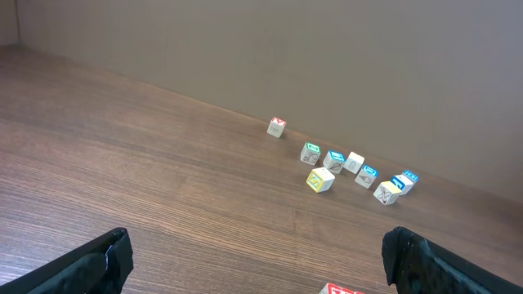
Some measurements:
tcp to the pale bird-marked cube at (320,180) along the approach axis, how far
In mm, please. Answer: 298 mm
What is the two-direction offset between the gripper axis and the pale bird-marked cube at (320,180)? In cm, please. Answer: right 9.5 cm, down 16.7 cm
